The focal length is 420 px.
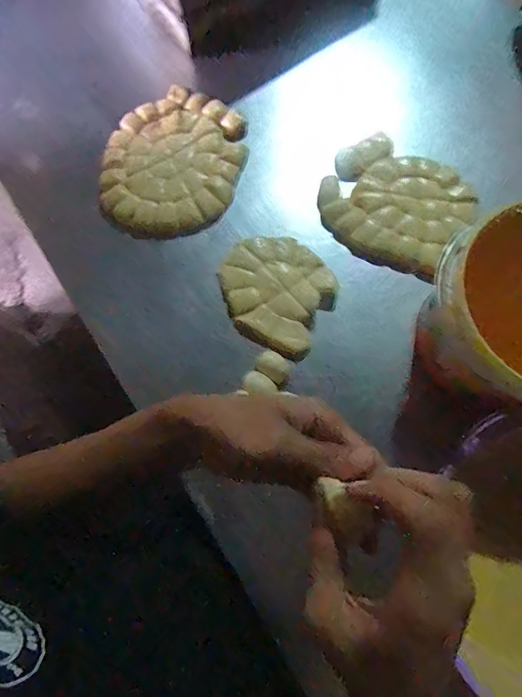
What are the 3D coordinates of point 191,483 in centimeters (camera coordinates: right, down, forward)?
(-7.1, 13.7, 42.3)

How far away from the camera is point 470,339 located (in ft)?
1.330

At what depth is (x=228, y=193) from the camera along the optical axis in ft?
2.096

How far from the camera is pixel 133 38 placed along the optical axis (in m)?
0.971

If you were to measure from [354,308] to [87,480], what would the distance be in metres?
0.403

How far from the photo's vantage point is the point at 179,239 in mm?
617

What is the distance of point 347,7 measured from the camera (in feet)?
2.574

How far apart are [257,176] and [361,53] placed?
27.6 cm

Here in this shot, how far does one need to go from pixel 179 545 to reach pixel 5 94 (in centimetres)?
91.2

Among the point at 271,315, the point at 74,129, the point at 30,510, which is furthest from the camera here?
the point at 74,129

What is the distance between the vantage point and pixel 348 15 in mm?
794

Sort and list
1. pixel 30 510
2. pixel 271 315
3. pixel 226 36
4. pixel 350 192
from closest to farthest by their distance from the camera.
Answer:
pixel 30 510 < pixel 271 315 < pixel 350 192 < pixel 226 36

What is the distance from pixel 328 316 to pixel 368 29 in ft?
1.626

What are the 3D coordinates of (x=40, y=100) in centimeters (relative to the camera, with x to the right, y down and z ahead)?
(-47.5, -53.4, 90.1)

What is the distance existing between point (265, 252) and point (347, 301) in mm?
136

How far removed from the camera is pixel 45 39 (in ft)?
2.840

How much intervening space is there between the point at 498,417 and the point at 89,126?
107.9 centimetres

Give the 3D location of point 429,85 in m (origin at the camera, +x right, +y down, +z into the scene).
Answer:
(0.277, -0.432, 0.688)

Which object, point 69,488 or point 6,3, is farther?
point 6,3

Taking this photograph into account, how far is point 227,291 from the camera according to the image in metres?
0.587

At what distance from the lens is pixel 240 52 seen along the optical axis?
76.5cm

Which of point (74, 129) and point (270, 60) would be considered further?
point (74, 129)

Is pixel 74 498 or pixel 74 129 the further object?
pixel 74 129
